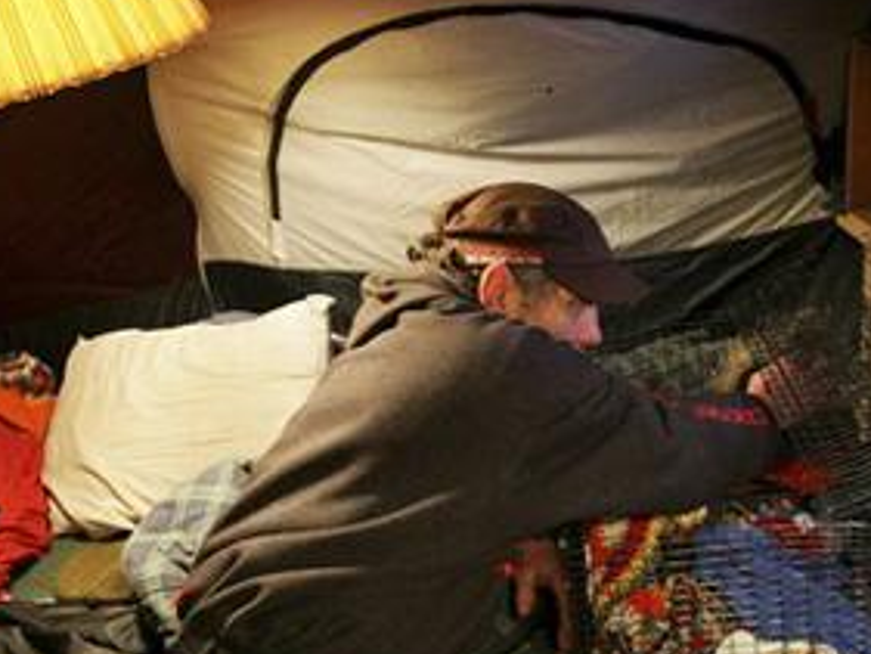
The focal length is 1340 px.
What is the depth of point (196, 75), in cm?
263.6
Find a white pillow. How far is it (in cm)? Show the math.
Pixel: (172, 410)
Edge pixels: (44, 485), (327, 320)
Size in the image = sqrt((327 - 44)^2 + (485 - 320)^2) = 328 px
True size ≈ 59.5 cm
Depth = focal length * true size / size in the image = 1340 * 59.5 / 328 = 243.1 cm
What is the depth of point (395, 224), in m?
2.582
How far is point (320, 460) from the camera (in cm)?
160.5
